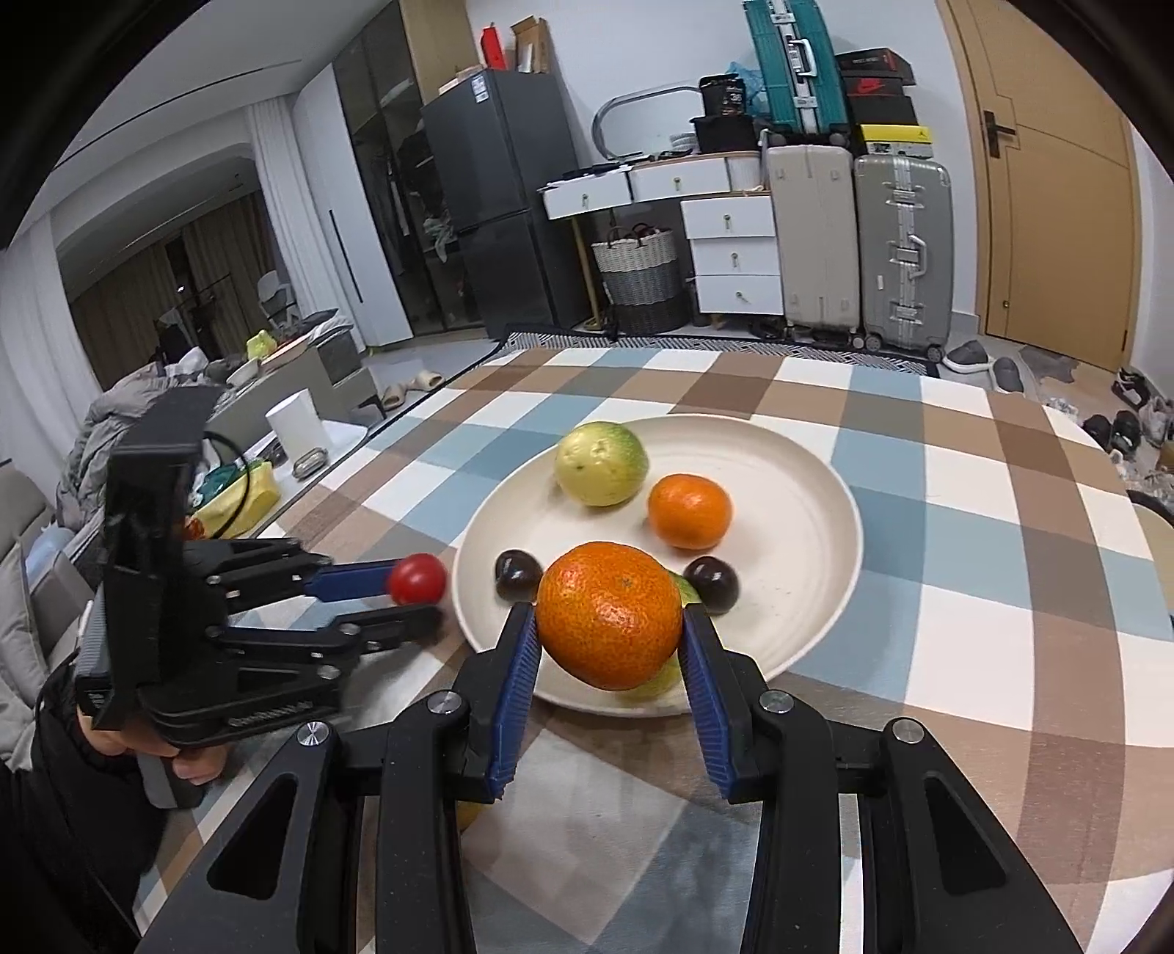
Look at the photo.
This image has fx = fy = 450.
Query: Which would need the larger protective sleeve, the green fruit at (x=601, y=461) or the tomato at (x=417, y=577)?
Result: The green fruit
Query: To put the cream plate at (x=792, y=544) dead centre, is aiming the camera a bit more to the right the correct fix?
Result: Yes
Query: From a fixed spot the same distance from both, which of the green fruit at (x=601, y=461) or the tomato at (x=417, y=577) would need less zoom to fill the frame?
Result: The green fruit
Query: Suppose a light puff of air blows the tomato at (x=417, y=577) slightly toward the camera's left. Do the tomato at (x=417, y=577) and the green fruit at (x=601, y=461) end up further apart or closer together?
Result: Further apart
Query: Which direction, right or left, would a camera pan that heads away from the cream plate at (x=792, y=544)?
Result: Left
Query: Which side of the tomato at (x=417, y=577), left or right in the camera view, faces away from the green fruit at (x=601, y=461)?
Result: Left
